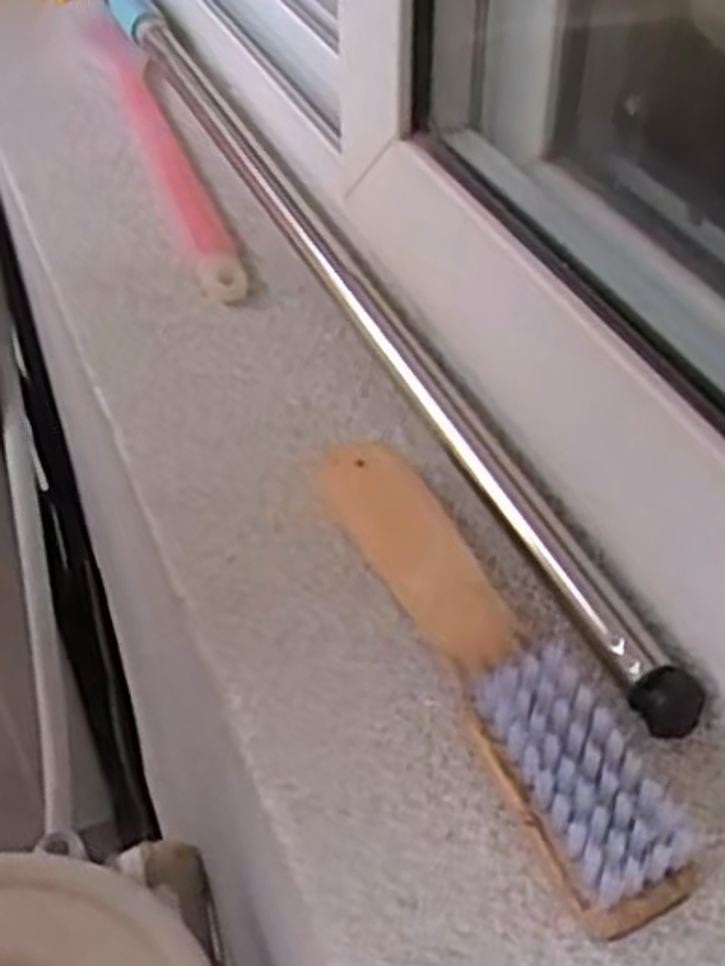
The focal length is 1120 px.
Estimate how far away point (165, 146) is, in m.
0.618
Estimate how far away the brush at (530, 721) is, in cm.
36.6
